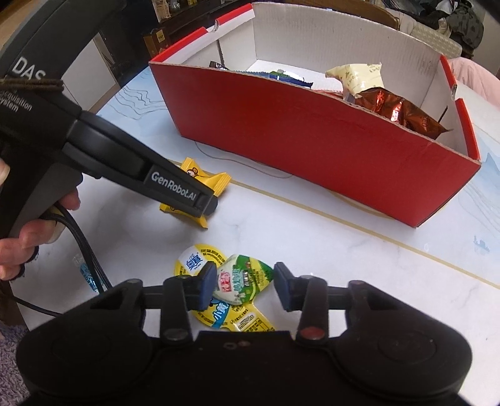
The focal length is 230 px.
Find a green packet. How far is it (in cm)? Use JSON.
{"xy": [242, 276], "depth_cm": 15.7}
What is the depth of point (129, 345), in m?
0.047
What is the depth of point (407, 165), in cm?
12.7
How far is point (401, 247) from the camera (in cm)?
17.9
